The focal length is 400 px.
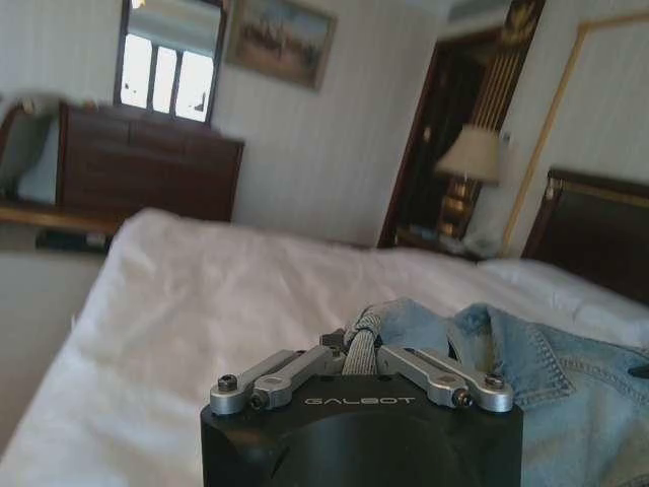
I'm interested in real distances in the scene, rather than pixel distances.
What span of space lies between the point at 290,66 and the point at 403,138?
124.2cm

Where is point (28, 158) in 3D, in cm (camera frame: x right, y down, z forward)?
(-190.2, -57.6, 254.8)

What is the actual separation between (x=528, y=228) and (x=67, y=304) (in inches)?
93.50

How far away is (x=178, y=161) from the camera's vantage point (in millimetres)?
2811

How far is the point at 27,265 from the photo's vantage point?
1.259 m

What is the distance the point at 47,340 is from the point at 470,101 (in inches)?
133.57

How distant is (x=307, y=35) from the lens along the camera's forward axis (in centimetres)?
324.3

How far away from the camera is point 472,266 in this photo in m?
1.742

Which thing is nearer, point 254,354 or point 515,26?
point 254,354

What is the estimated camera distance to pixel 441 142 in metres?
3.661

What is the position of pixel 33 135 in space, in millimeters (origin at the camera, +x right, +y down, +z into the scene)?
(-1818, -705, 2478)

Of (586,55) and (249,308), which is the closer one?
(249,308)

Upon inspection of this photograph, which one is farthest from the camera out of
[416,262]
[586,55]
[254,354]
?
[586,55]

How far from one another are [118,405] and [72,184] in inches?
101.11

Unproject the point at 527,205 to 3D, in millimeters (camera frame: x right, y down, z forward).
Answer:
(1247, -265, 2456)

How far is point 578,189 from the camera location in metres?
2.108

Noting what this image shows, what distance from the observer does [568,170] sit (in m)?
2.161

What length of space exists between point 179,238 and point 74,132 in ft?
5.961

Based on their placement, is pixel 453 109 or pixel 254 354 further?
pixel 453 109

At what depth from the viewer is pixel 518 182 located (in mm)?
2534

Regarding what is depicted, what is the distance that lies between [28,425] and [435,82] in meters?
3.789

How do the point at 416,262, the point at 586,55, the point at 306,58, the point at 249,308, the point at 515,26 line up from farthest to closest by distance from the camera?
1. the point at 306,58
2. the point at 515,26
3. the point at 586,55
4. the point at 416,262
5. the point at 249,308

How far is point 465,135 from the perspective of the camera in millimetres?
2574
